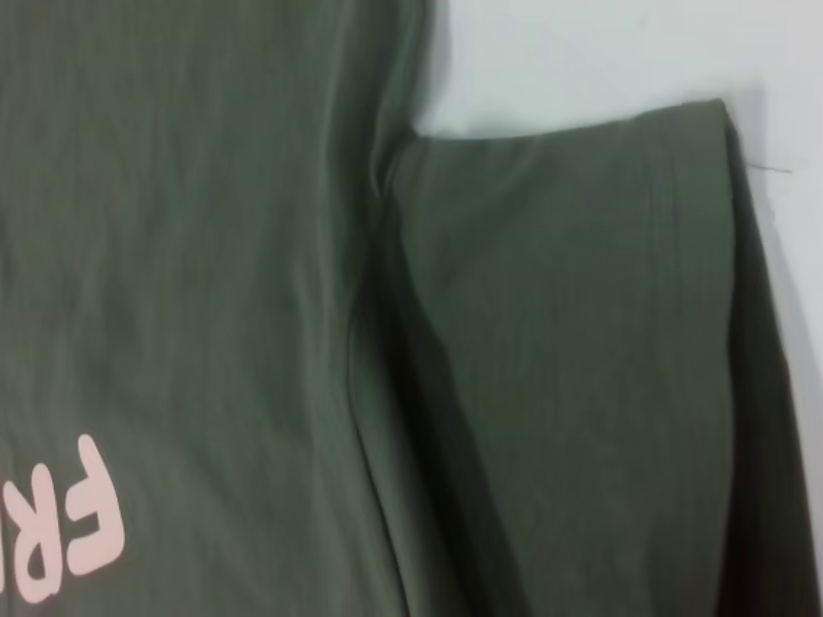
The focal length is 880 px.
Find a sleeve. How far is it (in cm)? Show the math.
Pixel: (592, 388)
Opposite edges: (401, 402), (781, 356)
Span in pixels = √((781 − 401)² + (402 − 356)²) = 383 px
Actual span ≈ 9.8 cm
Depth = focal length × actual span ÷ span in pixels = 880 × 9.8 ÷ 383 = 22.5 cm
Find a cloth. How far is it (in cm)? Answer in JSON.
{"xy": [285, 354], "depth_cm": 27.1}
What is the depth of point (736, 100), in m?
0.201
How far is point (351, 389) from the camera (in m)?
0.246
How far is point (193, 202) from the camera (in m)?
0.308
